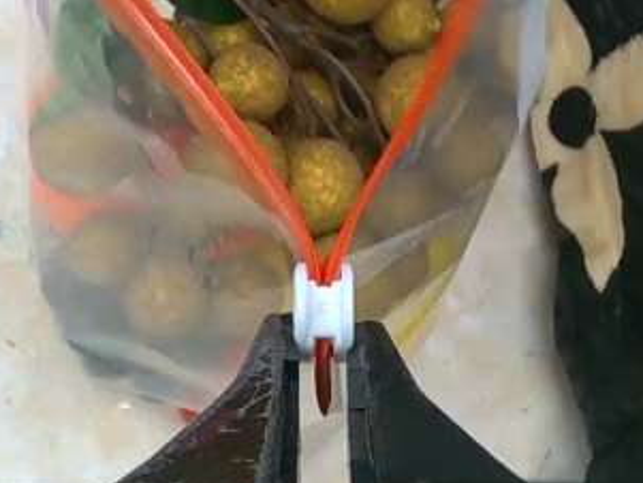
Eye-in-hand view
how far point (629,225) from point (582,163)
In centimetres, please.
~4.2 cm

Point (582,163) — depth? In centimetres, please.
~39.4 cm

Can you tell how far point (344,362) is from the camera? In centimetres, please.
~12.2 cm

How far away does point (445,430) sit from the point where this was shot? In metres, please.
~0.091 m

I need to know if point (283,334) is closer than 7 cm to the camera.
nope

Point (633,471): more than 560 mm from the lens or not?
nope

